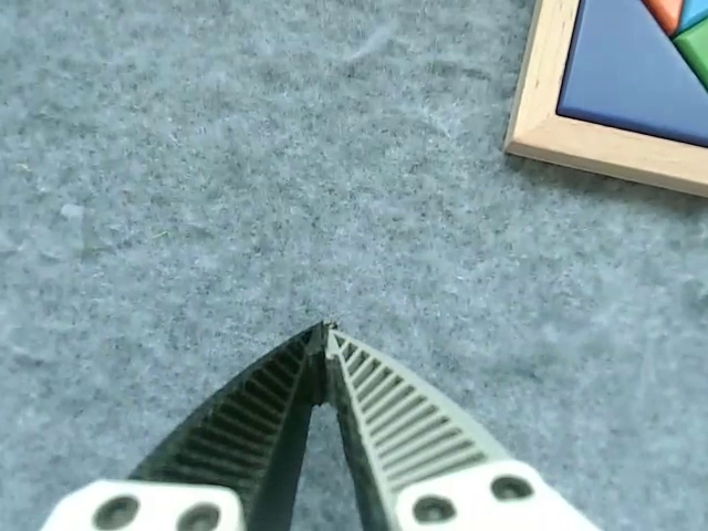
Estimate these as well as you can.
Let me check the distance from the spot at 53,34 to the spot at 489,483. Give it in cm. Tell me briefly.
The straight-line distance between the spot at 53,34 and the spot at 489,483 is 16.1 centimetres.
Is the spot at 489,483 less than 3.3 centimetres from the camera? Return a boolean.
False
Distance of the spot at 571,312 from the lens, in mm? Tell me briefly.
The spot at 571,312 sits 130 millimetres from the camera.
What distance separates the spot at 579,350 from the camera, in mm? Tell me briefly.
The distance from the camera to the spot at 579,350 is 129 millimetres.
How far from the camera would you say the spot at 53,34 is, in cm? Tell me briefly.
The camera is separated from the spot at 53,34 by 14.3 centimetres.
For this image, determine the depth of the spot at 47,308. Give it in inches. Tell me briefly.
Measured from the camera, the spot at 47,308 is 5.4 inches away.
